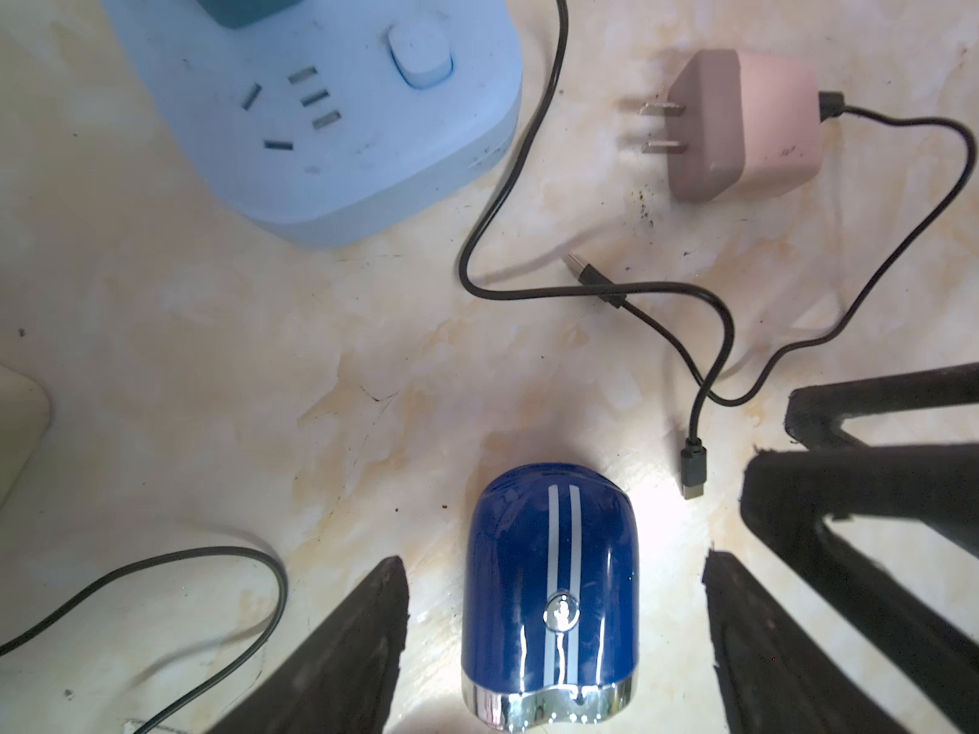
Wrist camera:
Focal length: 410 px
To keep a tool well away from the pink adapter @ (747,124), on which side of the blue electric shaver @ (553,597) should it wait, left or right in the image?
left
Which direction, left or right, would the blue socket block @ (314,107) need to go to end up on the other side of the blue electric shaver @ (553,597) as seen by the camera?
right
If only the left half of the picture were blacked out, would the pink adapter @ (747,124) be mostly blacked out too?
no
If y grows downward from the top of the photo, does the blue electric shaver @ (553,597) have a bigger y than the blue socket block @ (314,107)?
yes
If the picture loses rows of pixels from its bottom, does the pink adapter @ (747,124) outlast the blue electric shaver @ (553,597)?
yes
